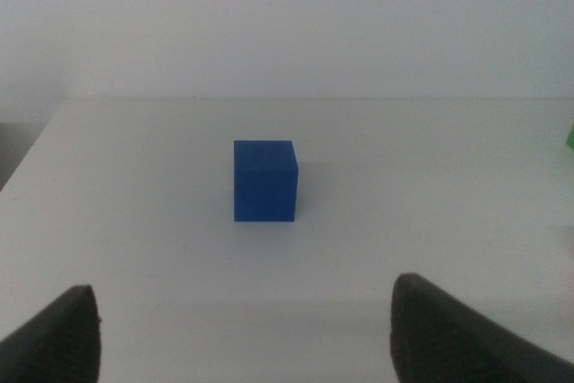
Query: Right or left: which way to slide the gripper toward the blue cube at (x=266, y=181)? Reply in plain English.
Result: My answer: right.
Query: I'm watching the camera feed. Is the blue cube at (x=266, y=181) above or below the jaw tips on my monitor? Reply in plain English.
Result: In the frame, the blue cube at (x=266, y=181) is above the jaw tips.
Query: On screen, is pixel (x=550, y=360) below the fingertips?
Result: Yes.
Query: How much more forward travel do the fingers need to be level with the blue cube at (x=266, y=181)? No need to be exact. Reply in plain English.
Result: Roughly 25 cm.
